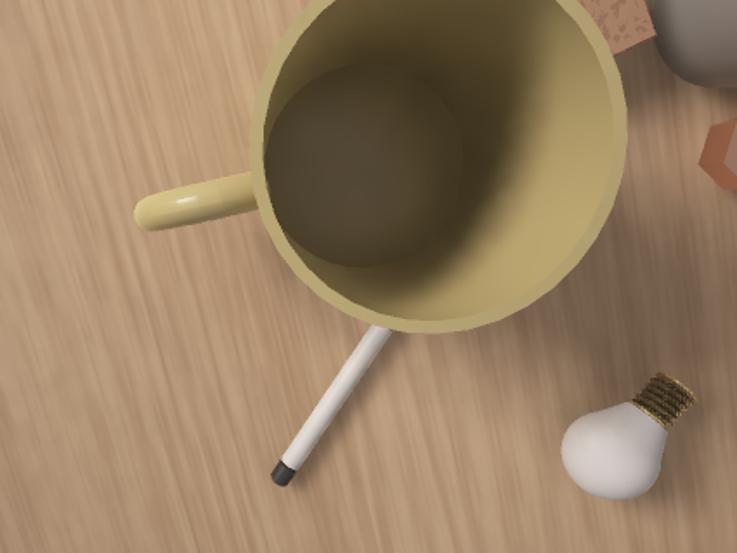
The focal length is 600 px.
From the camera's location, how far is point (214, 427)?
244mm

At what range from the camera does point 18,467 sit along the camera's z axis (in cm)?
23.1

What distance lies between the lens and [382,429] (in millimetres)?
256

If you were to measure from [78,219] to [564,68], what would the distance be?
17.6 centimetres

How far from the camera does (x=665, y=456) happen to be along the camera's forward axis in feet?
0.92

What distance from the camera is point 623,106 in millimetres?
143

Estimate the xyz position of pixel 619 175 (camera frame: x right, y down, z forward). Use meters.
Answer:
(0.053, -0.022, 0.145)

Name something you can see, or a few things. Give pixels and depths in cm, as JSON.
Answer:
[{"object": "pen", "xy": [330, 404], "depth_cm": 24.2}, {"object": "mug", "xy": [429, 141], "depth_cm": 23.9}, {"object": "bulb", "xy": [625, 441], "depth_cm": 24.1}]

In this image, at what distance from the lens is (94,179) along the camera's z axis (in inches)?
8.74

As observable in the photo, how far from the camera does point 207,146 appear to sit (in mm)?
228

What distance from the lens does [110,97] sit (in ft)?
0.72

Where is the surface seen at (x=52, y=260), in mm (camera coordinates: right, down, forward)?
(-127, -7, 223)
